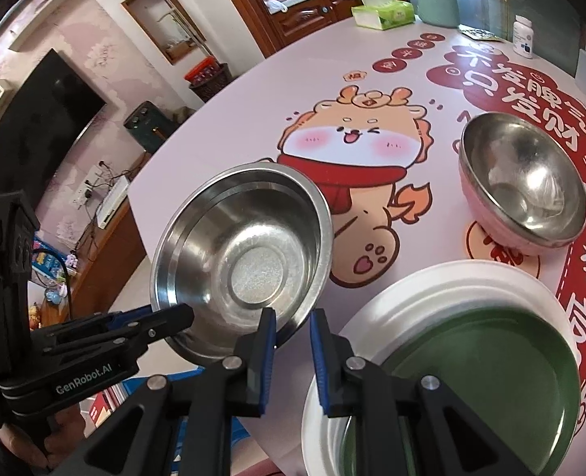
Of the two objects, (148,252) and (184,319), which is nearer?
(184,319)

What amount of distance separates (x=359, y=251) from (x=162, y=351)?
1.32 metres

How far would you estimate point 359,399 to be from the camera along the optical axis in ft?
0.21

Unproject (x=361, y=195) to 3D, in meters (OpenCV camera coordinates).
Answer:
(0.065, -0.040, 0.225)

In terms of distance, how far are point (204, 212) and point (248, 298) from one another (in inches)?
3.31

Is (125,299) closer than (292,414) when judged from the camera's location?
No

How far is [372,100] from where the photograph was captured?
0.28 metres

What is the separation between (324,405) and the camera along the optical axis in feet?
0.21

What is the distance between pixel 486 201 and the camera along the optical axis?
119mm

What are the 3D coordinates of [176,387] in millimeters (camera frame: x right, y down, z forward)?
(-39, 50, 66)

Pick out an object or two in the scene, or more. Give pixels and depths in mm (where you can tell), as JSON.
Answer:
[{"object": "white plate", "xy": [432, 283], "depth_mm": 150}, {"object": "green plate", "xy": [489, 376]}, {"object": "pink bowl", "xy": [522, 182]}]

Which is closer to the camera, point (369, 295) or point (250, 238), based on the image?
point (369, 295)

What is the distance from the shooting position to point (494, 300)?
12.5cm

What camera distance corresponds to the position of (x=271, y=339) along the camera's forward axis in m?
0.10

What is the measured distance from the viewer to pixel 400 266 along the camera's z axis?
184 mm

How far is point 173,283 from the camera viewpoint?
19.0 centimetres

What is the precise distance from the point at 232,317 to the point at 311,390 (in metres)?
0.08

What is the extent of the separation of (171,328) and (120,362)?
0.192 ft
